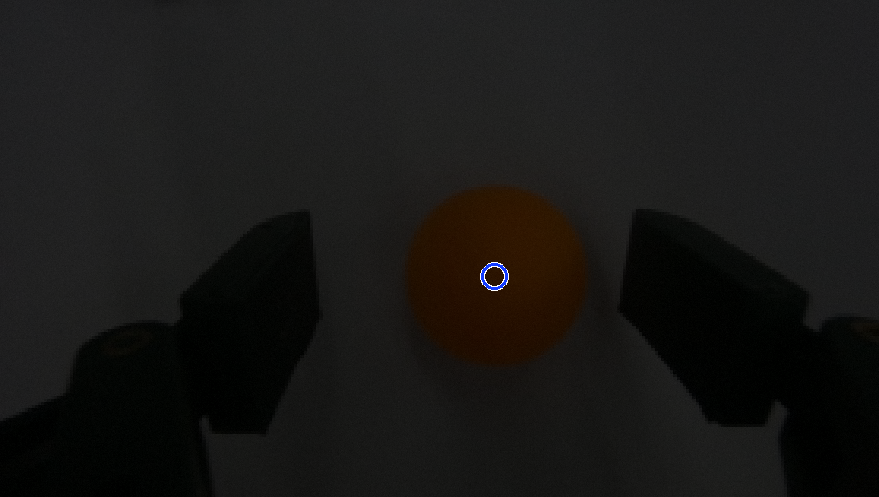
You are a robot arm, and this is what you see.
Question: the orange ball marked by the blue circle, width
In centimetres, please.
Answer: 3.9 cm

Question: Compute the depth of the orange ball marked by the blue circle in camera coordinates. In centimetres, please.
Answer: 8.8 cm

